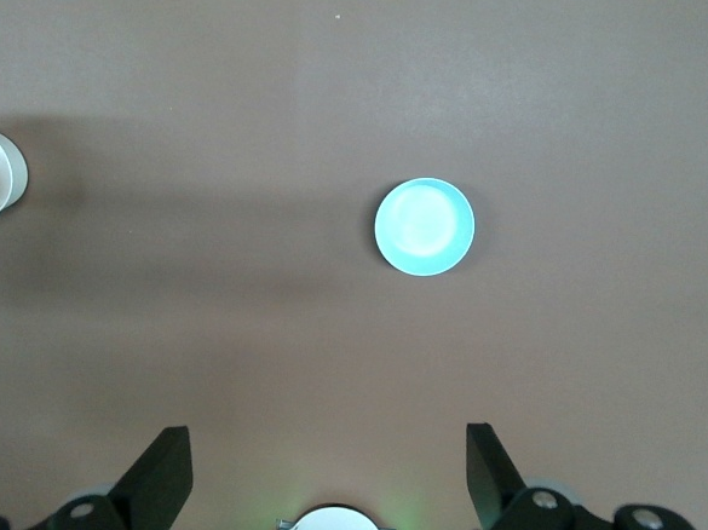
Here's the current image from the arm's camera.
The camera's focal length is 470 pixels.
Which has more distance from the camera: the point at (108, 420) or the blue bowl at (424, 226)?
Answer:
the point at (108, 420)
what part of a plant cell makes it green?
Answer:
the chloroplasts
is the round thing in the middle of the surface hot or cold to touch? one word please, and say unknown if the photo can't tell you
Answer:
unknown
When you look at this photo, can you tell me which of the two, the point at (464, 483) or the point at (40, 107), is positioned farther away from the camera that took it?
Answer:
the point at (464, 483)
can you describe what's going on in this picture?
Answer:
a gripper with two dark fingers is looking down at a plain grey-brown surface. there's a round light blue object sitting on it, a white rounded thing cut off at the left edge, and another white rounded thing at the bottom between the fingers.
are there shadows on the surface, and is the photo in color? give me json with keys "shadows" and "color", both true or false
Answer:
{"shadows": true, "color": true}
